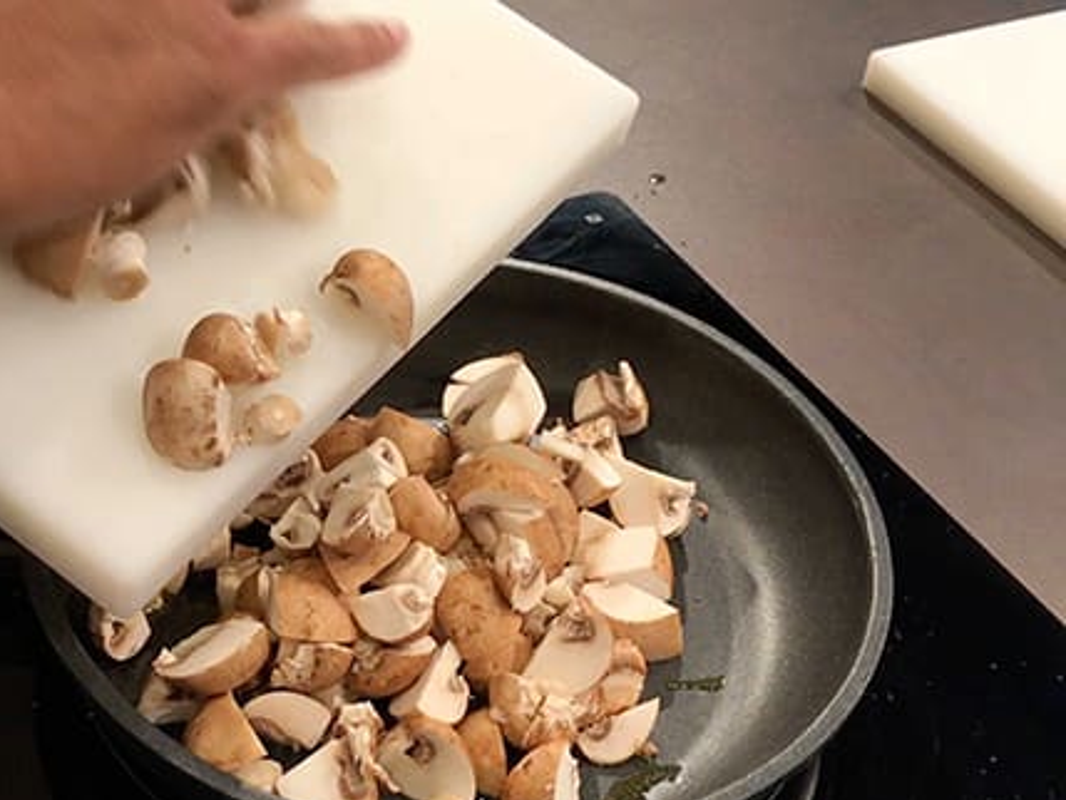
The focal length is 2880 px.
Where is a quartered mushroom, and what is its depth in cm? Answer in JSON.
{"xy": [217, 657], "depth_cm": 94.8}
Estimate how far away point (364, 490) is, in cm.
98.0
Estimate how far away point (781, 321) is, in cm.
119.8
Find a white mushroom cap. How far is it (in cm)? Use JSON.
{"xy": [187, 413], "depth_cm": 89.4}
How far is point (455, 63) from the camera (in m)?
1.00
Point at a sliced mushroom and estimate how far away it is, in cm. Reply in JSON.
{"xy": [483, 627], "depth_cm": 97.4}
